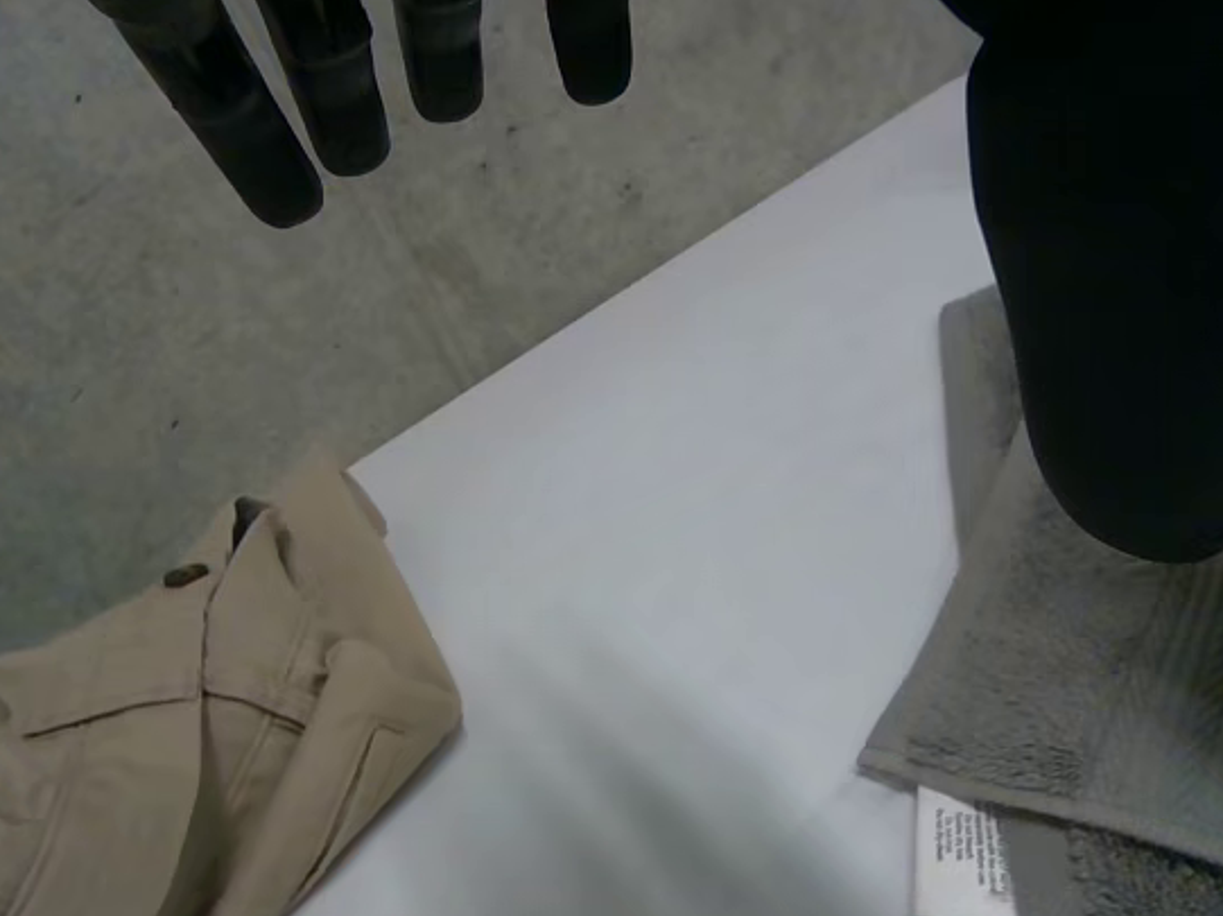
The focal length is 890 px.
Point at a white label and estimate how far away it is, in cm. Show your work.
Location: (964, 862)
Edges: (915, 859), (1007, 861)
Span in pixels = sqrt((1007 - 915)**2 + (861 - 859)**2) = 92 px
Real span ~ 2.2 cm
Distance from the camera = focal length * real span / span in pixels = 890 * 2.2 / 92 = 21.3 cm
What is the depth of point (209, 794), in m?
0.285
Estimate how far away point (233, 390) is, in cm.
66.7
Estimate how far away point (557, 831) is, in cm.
29.2
